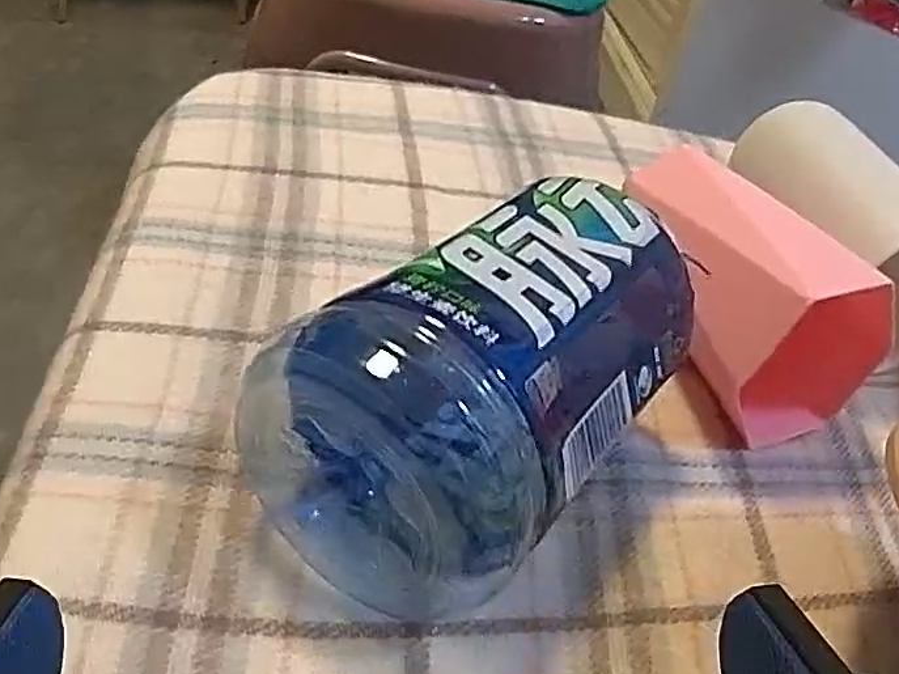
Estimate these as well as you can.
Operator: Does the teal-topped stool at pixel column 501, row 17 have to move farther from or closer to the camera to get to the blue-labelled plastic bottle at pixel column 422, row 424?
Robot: closer
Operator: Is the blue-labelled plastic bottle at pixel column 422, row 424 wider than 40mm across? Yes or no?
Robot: yes
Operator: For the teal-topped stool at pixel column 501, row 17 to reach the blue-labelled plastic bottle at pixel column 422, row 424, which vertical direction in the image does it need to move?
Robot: down
